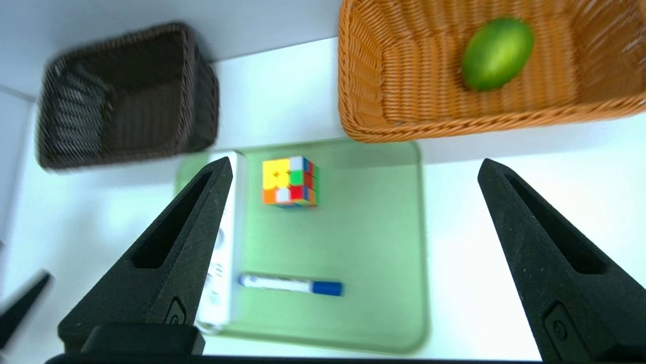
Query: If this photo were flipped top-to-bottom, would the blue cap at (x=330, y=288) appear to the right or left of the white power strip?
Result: right
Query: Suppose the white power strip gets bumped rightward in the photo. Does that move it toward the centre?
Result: yes
